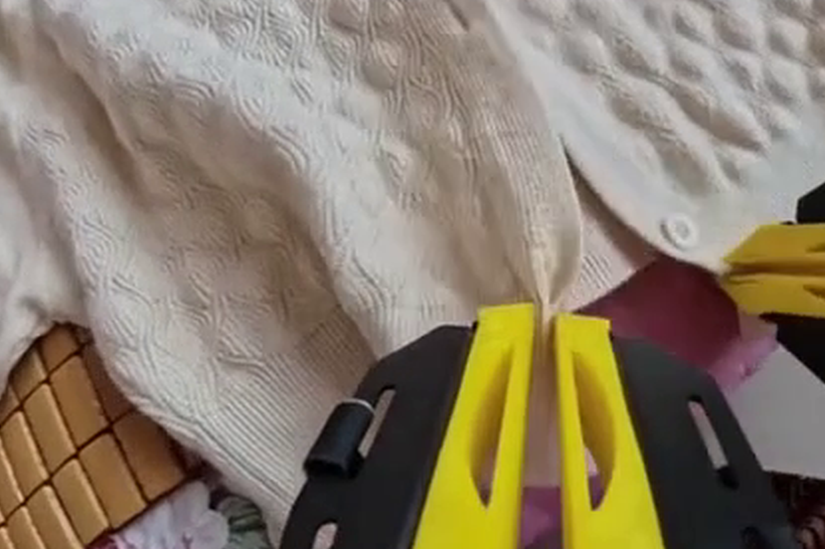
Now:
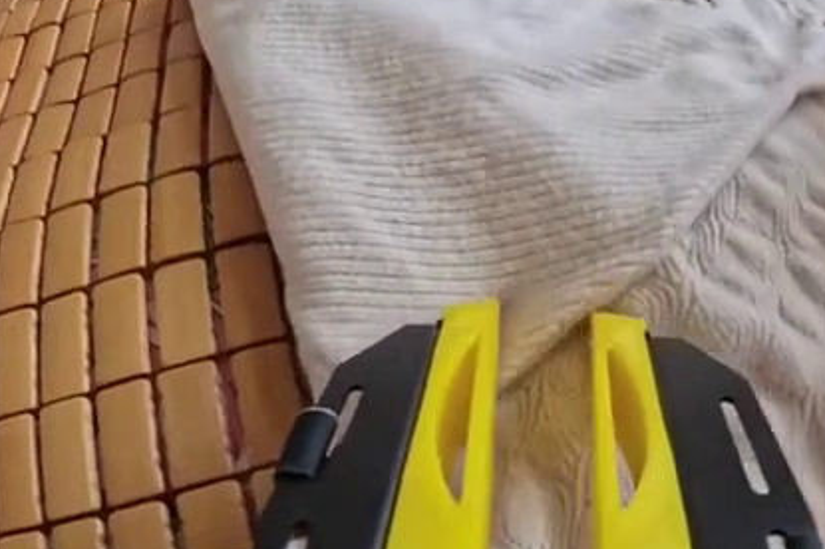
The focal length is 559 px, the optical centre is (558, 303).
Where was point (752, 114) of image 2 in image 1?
out of view
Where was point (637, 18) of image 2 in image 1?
out of view
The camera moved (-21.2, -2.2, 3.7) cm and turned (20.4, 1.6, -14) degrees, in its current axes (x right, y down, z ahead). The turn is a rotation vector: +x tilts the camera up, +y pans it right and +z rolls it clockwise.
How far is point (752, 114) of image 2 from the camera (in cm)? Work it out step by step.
In image 1: out of view, so can't triangulate
Estimated depth ≈ 30.4 cm
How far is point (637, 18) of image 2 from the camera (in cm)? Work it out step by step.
In image 1: out of view, so can't triangulate
Estimated depth ≈ 34.4 cm
